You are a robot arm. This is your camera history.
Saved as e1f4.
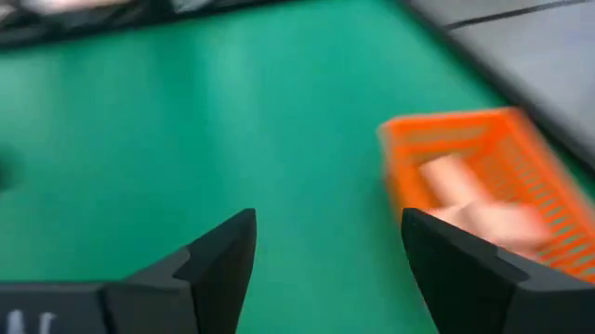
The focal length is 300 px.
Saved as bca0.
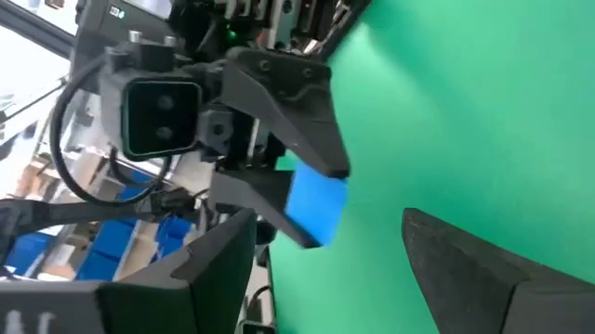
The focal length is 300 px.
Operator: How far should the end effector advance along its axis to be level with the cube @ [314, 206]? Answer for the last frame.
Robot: Roughly 0.6 inches
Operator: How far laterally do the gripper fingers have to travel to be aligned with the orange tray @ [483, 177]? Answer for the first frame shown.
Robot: 5.9 inches to the right
